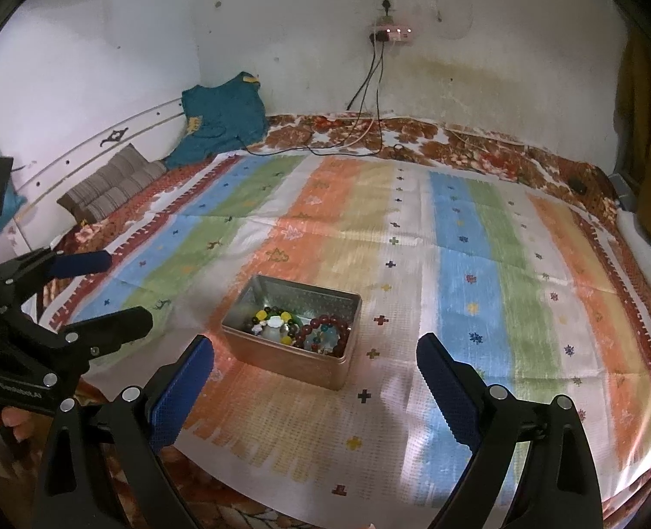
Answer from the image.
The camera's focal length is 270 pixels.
Next, the distance between point (x=452, y=160) and point (x=263, y=231).
a. 35.3cm
b. 68.2cm
c. 131.7cm
d. 18.3cm
-> b
Give the depth of point (x=139, y=303) relative to the camera.
a. 21.4cm
b. 36.4cm
-> b
How far is point (x=222, y=168) from where the picture was taken?
a. 41.0cm
b. 77.7cm
-> b
